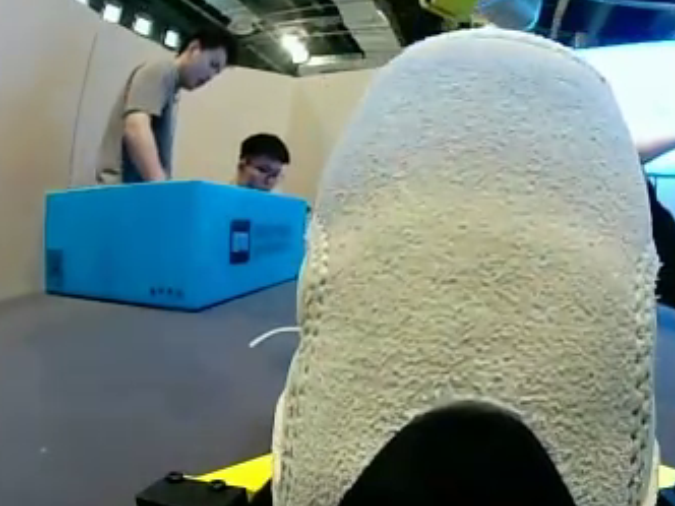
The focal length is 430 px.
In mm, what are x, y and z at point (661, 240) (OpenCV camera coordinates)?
(1063, -64, 1136)

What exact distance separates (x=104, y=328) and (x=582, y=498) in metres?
0.418

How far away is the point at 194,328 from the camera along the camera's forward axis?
0.390 metres

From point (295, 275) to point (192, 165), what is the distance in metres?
2.015

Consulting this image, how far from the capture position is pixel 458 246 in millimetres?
61

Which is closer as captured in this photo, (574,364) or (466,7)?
(574,364)

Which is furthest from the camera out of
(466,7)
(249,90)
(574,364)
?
(249,90)

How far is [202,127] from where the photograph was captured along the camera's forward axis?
8.234 feet

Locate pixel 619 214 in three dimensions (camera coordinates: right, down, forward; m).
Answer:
(0.044, -0.007, 0.058)

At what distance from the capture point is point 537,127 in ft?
0.207

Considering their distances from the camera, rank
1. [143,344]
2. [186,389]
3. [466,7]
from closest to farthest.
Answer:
1. [466,7]
2. [186,389]
3. [143,344]

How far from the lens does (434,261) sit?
0.062 m

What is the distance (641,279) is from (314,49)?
5930 mm

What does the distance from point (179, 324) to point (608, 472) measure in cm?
40.7

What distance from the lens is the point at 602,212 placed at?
58 millimetres

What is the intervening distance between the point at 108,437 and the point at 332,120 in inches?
105.54

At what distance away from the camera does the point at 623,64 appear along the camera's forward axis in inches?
59.68

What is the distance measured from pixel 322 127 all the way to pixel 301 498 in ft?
9.140

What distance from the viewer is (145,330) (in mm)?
374

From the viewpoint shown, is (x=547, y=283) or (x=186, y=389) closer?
(x=547, y=283)

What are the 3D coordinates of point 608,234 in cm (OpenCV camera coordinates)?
(4.1, -0.4, 5.7)

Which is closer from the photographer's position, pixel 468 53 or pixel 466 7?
pixel 468 53

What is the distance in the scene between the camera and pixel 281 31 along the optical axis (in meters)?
5.134
